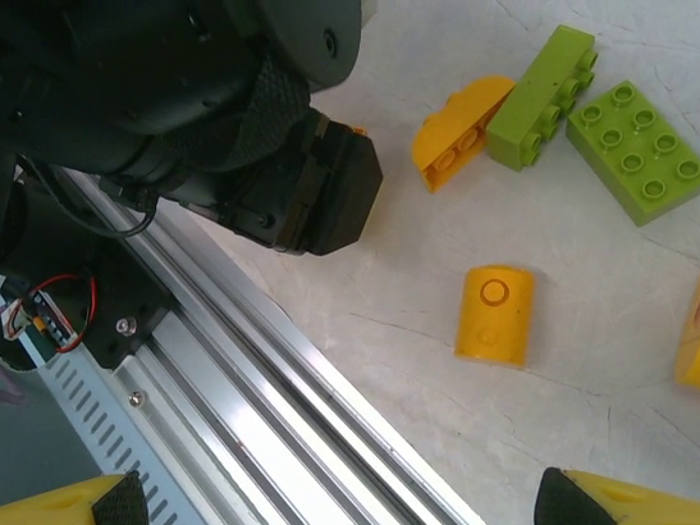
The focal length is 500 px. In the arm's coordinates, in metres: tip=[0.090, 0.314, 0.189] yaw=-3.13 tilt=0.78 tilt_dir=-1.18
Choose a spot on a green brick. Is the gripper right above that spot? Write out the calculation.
Green brick: pixel (632, 147)
Where the gripper would land: (459, 458)
Error right in the picture ≈ 0.094 m
Error up in the picture ≈ 0.142 m
Picture right, in the arm's axes = (cos(yaw), sin(yaw)) = (cos(-3.13), sin(-3.13)) = (-1.000, -0.012)
Picture up, in the arm's axes = (-sin(yaw), cos(yaw)) = (0.012, -1.000)
Move = error right · picture right + error up · picture up = 0.094 · (-1.000, -0.012) + 0.142 · (0.012, -1.000) = (-0.092, -0.143) m
Goal = tip + move = (0.090, 0.314) + (-0.092, -0.143) = (-0.002, 0.171) m
Length of the move = √((-0.092)² + (-0.143)²) = 0.170 m
Lined up (within 0.02 m)? 0.170 ≥ 0.02, so no
